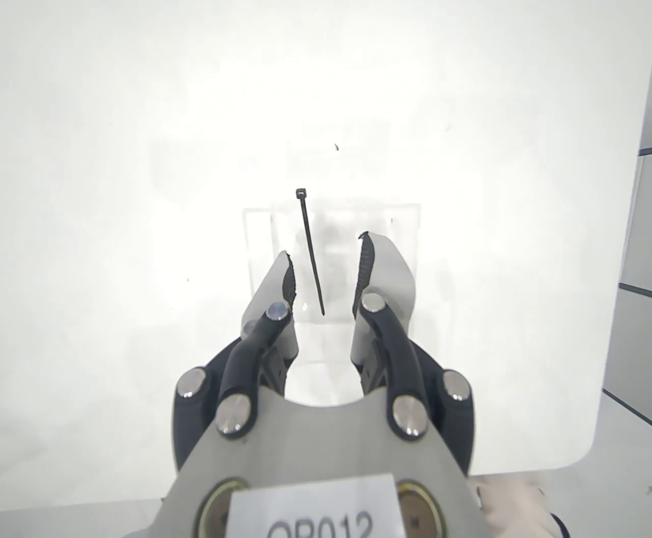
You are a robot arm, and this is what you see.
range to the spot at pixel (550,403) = 192 millimeters
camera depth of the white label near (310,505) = 44 millimeters
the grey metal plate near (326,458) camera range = 51 millimeters
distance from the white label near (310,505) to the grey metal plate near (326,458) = 8 millimeters
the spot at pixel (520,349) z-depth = 181 millimeters
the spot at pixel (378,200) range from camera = 157 millimeters
